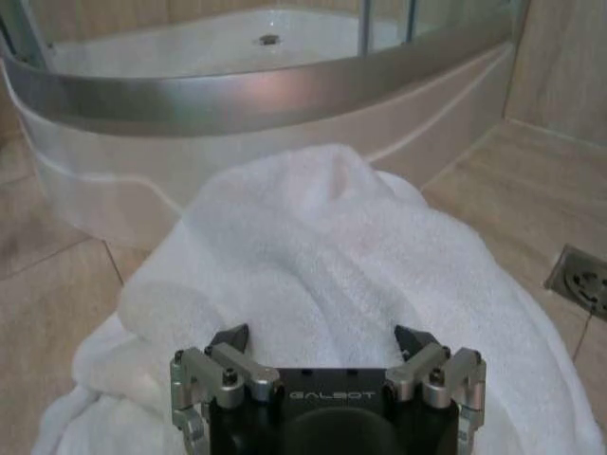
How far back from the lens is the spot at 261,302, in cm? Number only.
22.2

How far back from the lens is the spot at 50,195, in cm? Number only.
57.1

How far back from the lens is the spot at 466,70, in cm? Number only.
59.0

